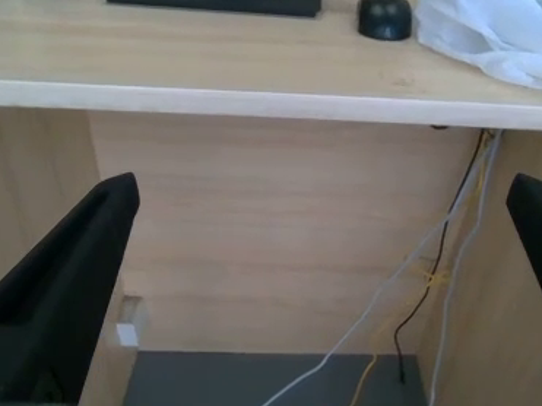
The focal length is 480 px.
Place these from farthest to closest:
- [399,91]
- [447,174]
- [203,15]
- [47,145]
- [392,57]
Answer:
[447,174] → [47,145] → [203,15] → [392,57] → [399,91]

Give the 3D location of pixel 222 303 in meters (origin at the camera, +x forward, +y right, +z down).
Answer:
(1.115, -0.111, 0.235)

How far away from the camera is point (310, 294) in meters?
1.091

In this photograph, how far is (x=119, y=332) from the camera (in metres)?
1.069

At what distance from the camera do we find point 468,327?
3.035ft

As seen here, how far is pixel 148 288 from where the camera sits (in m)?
1.091

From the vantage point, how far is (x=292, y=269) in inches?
41.00

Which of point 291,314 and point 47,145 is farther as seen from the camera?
point 291,314

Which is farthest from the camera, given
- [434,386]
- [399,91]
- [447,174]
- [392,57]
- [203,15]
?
[434,386]

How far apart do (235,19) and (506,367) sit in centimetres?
71.0

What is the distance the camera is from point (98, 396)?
0.969m

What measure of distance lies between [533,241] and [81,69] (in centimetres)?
33.4

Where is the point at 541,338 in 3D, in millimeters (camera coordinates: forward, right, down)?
(693, 406, 203)

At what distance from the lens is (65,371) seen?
89mm

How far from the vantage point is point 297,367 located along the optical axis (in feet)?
3.838

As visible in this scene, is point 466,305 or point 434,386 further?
point 434,386

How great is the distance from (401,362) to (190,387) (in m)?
0.518

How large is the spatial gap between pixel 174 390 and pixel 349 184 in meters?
0.650

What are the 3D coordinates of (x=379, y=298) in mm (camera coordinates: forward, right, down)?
(1083, 249, 221)

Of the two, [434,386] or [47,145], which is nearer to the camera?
[47,145]

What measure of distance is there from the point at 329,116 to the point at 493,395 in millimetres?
727

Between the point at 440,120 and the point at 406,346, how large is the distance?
3.141ft

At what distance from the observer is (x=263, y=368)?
1.171 m
